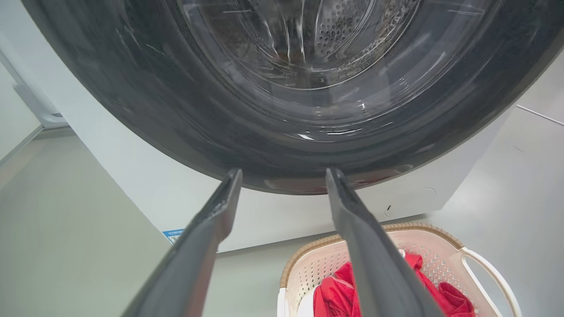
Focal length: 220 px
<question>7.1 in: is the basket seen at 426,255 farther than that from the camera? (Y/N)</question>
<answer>Y</answer>
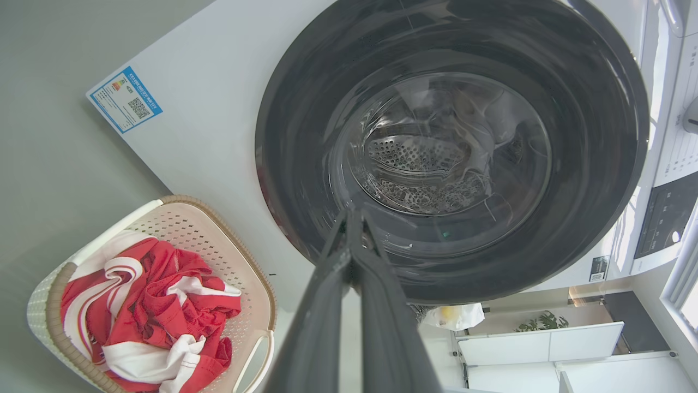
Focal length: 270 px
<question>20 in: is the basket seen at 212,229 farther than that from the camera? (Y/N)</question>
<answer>N</answer>
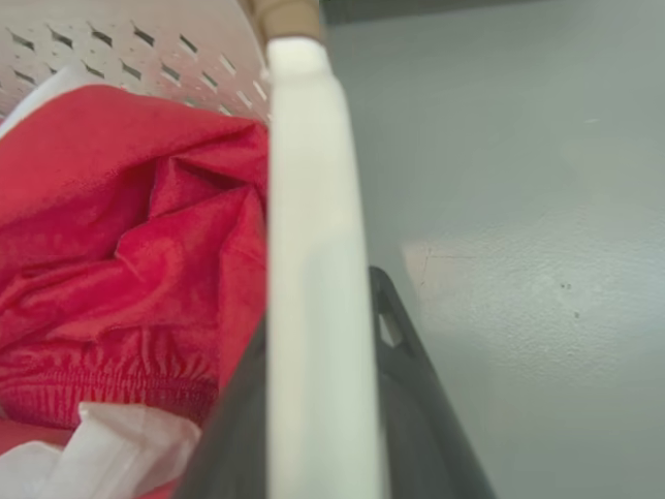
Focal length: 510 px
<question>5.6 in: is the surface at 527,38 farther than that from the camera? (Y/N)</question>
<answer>Y</answer>
